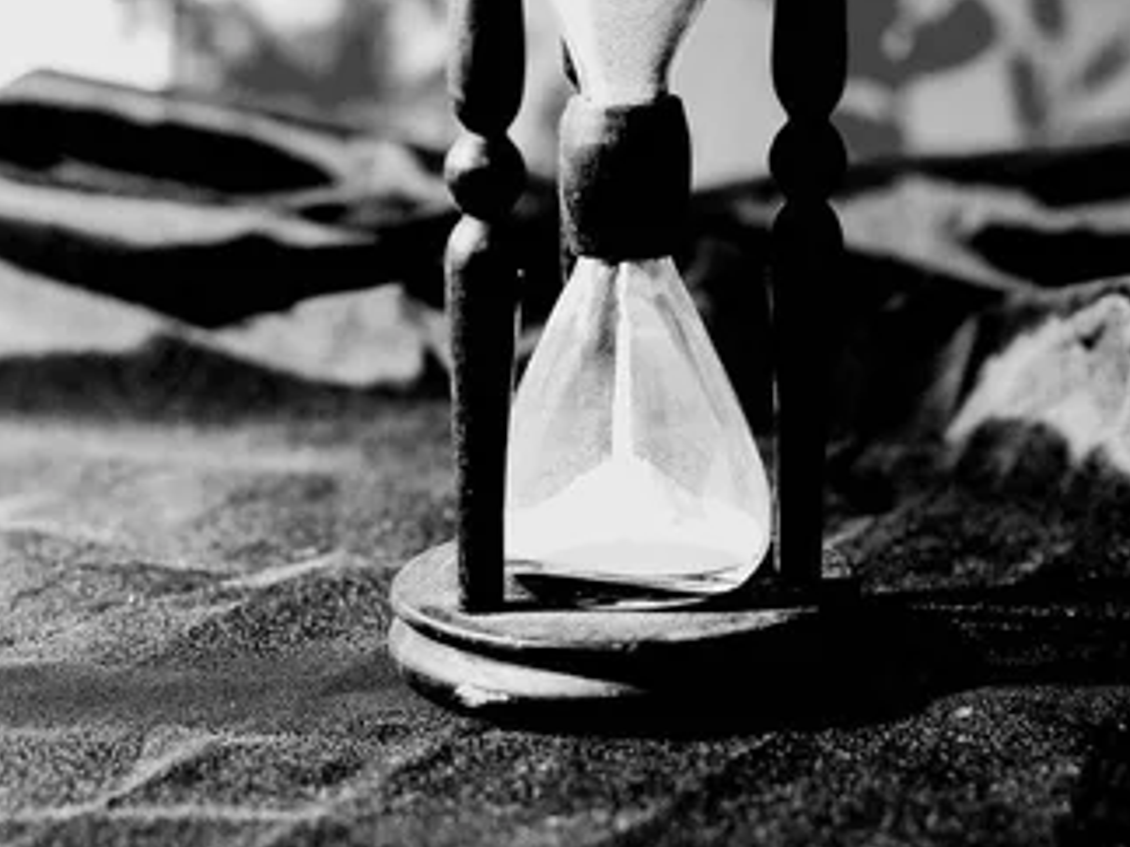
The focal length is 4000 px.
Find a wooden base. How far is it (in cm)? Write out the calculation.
Position in the image: (592, 649)
Opposite edges: (390, 638), (802, 663)
Span in the image = √((802 − 390)² + (663 − 638)²) = 413 px
True span ≈ 6.2 cm
Depth = focal length × true span ÷ span in the image = 4000 × 6.2 ÷ 413 = 60.0 cm
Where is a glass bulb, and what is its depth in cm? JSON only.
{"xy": [631, 323], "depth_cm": 62.5}
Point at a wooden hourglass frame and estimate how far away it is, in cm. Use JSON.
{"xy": [484, 162], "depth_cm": 59.6}
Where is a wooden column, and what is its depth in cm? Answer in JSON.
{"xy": [484, 166], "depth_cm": 59.6}
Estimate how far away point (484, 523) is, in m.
0.613
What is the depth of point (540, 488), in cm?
62.8
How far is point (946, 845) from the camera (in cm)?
56.9
